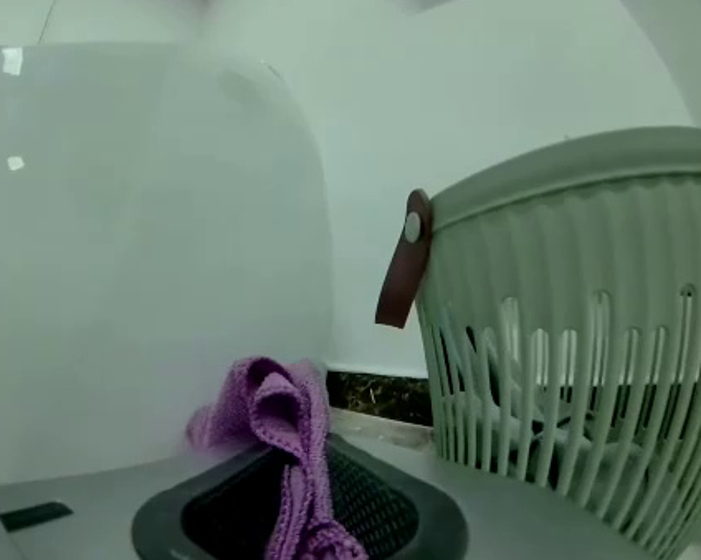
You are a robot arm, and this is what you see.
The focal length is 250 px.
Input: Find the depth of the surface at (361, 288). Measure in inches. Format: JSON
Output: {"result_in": 21.1}
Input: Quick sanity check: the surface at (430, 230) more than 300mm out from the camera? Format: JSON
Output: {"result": false}
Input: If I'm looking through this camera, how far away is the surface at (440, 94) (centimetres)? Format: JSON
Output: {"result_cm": 43.6}
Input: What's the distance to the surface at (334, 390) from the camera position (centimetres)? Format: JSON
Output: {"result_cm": 54.0}
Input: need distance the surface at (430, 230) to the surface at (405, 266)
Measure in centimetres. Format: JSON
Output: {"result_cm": 2.9}
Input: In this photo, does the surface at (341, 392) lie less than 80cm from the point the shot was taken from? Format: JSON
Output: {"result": true}
